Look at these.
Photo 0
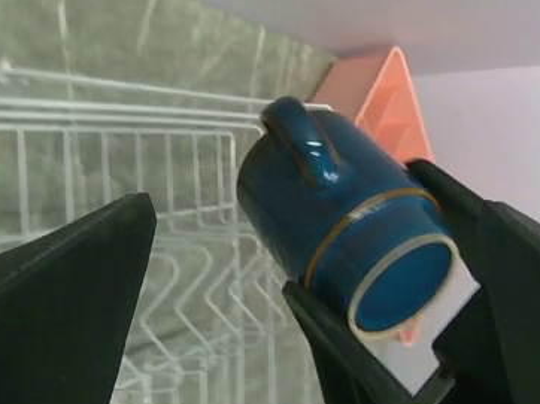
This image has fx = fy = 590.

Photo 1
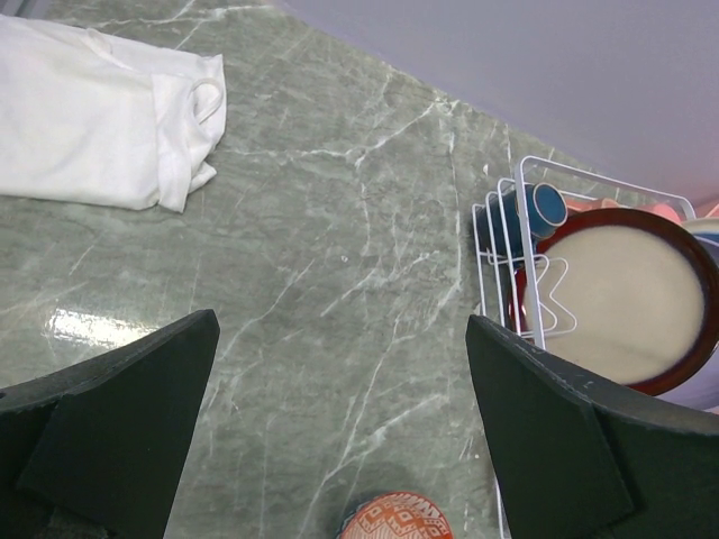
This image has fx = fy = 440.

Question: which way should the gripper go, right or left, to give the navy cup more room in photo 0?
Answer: Left

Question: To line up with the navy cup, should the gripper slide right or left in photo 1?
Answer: Right

